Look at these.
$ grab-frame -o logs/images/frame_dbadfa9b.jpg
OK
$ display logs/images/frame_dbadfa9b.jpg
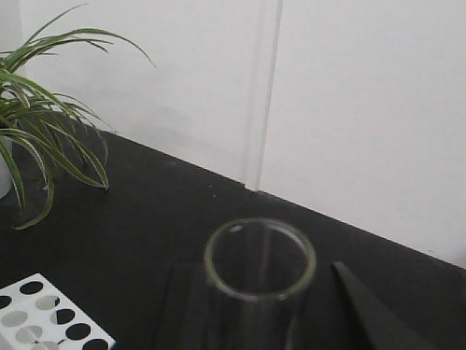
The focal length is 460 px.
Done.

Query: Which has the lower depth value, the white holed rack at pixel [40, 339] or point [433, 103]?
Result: The white holed rack at pixel [40, 339]
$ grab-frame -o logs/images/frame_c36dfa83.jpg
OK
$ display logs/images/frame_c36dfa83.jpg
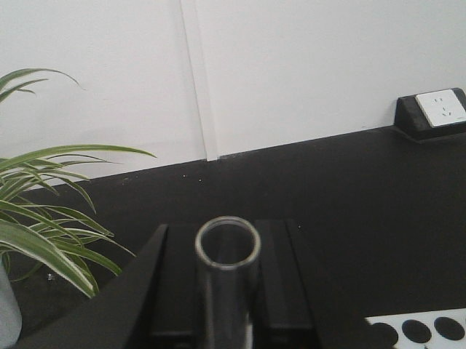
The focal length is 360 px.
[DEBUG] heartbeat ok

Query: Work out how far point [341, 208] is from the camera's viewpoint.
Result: ~61.7 centimetres
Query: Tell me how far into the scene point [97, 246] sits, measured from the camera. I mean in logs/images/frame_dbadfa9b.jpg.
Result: ~73.7 centimetres
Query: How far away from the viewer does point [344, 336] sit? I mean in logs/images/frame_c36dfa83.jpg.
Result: ~6.7 centimetres
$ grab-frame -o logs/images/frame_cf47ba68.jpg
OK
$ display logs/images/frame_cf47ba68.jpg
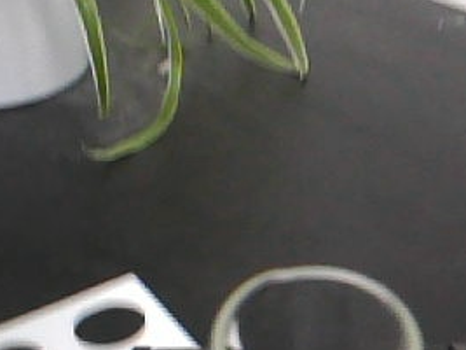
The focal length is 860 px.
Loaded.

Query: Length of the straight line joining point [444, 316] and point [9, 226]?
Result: ~25.0 centimetres
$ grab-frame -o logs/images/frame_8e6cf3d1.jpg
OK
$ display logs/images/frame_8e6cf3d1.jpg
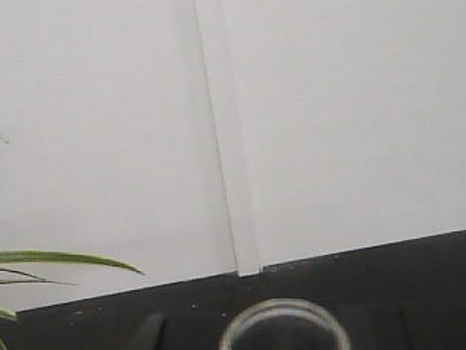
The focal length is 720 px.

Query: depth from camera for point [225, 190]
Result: ~80.6 centimetres
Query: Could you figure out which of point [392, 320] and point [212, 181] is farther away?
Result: Point [212, 181]
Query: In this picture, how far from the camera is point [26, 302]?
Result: ~83.5 centimetres
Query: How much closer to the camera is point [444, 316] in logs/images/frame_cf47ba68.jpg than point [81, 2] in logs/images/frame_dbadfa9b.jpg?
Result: 64.7 centimetres
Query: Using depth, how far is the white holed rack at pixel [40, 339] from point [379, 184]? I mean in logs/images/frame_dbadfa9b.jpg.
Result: ~59.1 centimetres
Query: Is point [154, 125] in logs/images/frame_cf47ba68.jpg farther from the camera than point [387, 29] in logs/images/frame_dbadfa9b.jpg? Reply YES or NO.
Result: NO
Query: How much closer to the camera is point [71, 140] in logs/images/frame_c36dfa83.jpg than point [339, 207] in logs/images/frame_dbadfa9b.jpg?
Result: 11.8 centimetres
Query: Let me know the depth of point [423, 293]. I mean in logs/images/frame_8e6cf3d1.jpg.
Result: ~74.5 centimetres
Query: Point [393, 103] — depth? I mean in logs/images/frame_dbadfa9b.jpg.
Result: ~75.3 centimetres
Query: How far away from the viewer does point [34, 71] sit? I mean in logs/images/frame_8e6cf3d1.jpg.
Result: ~74.0 centimetres
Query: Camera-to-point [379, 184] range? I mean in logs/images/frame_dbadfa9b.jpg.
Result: ~81.3 centimetres
